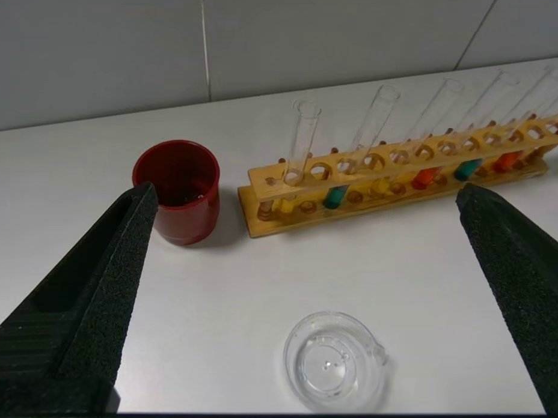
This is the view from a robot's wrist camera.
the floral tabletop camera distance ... not in the image
nearer the camera, the dark red cup or the spot at (374, 56) ... the dark red cup
